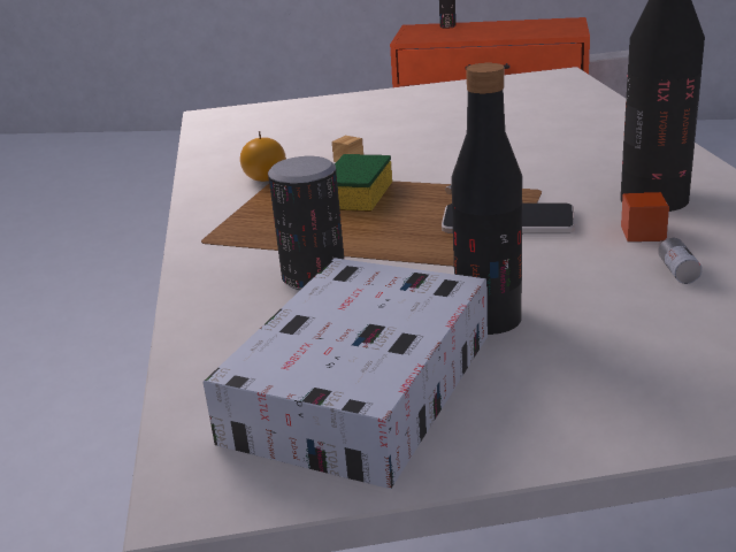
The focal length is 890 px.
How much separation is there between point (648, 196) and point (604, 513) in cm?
104.9

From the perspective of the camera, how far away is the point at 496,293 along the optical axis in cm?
77.2

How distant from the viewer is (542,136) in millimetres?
1264

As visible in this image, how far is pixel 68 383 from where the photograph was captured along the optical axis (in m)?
2.39

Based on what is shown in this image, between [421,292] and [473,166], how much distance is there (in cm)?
11.3

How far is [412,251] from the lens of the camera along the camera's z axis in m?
0.95

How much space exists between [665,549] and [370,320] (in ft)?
4.09

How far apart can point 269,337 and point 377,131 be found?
0.70 metres

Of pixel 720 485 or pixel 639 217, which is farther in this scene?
pixel 639 217

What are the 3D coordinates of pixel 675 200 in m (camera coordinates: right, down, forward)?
(0.344, -0.084, 0.995)

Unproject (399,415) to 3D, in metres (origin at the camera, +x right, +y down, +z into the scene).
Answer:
(0.022, 0.096, 0.611)

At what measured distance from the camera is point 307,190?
838mm

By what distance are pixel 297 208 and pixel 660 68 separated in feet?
1.35

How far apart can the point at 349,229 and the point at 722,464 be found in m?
0.51

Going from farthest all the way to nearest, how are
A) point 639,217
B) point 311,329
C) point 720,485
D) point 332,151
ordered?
point 332,151, point 639,217, point 311,329, point 720,485

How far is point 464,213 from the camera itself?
748mm

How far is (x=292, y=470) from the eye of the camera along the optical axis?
64.2 cm

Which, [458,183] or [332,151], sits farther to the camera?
[332,151]

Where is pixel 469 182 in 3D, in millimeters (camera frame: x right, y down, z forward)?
(84, -77, 733)

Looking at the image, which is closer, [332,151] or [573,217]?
[573,217]

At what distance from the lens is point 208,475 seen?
0.64 metres

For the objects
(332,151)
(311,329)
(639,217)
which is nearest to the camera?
(311,329)

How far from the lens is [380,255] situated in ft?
3.11
